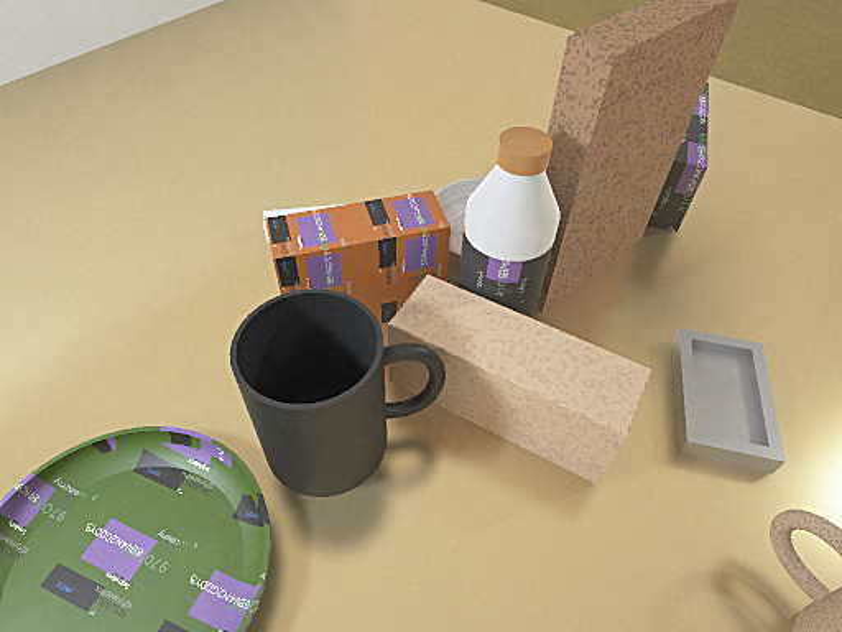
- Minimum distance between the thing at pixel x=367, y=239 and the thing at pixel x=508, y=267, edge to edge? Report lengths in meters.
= 0.010
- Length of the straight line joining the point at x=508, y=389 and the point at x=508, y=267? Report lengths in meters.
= 0.075
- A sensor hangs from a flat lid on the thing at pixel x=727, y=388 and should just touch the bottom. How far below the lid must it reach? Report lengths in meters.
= 0.008
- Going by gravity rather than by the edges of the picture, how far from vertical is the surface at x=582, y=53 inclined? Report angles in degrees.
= 1
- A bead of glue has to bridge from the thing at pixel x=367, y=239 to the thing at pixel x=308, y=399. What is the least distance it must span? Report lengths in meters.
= 0.046
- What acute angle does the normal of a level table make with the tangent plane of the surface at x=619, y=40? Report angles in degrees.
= 89
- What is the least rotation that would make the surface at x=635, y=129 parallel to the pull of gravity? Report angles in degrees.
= 0
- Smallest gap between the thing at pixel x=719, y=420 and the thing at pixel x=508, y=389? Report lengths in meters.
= 0.036
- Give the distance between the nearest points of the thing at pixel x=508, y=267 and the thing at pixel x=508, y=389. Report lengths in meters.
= 0.004
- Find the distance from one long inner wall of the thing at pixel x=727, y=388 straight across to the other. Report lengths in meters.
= 0.042
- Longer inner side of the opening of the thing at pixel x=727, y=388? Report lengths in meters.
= 0.079
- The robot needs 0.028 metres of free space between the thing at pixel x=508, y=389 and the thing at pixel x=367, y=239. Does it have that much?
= nope
